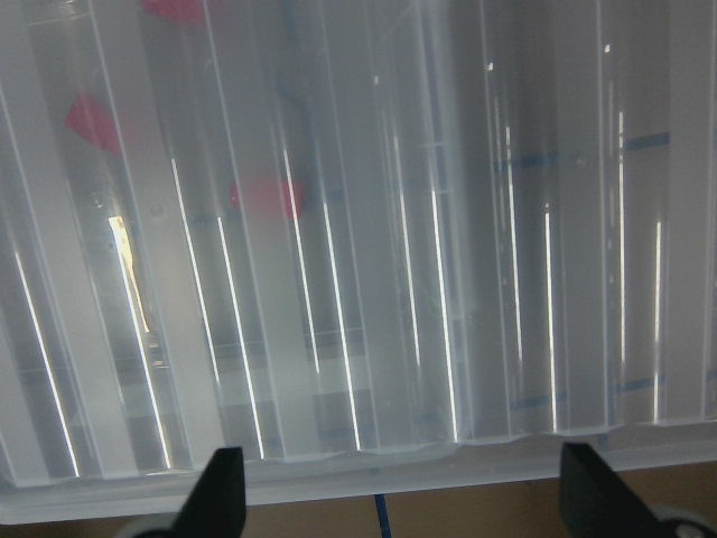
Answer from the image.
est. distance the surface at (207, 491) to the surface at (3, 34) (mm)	312
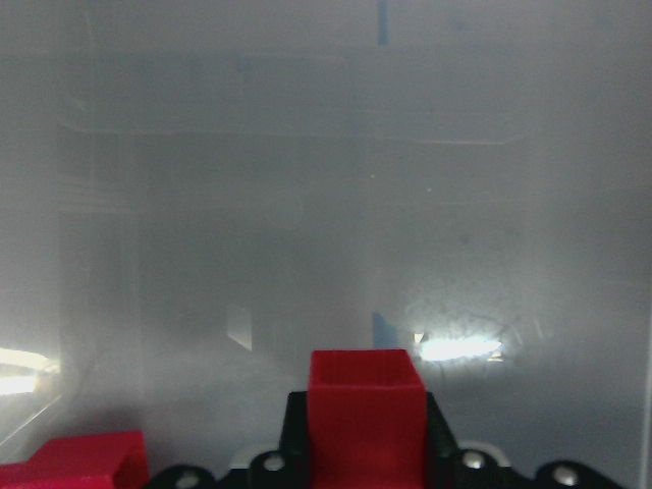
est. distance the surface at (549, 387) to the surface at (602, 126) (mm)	110
